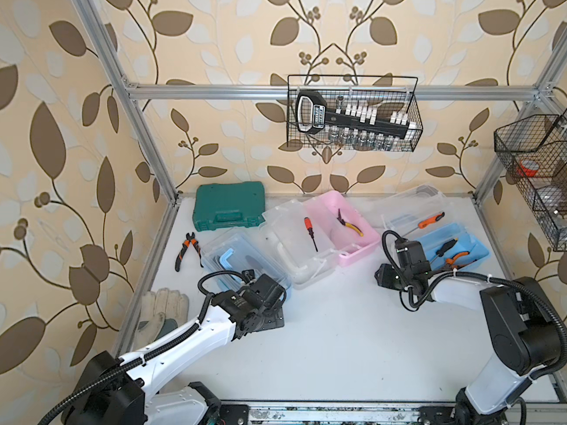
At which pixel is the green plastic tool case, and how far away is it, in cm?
(219, 205), 115.8 cm
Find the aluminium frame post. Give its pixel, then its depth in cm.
(103, 40), 82.4 cm
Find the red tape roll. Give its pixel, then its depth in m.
(528, 168), 0.819 m
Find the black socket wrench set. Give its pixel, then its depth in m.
(349, 127), 0.882 m
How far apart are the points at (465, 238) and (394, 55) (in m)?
0.586
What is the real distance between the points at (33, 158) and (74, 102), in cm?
19.5
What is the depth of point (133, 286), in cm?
102.0
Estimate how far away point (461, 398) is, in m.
0.679
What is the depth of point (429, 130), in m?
1.040
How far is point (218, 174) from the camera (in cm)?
118.9
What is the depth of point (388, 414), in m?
0.767
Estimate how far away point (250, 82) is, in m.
0.929
